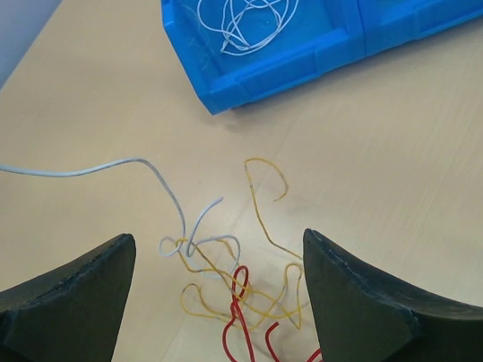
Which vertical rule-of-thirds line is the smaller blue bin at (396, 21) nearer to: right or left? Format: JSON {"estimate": "right"}
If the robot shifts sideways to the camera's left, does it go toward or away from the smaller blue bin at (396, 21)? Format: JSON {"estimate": "away from"}
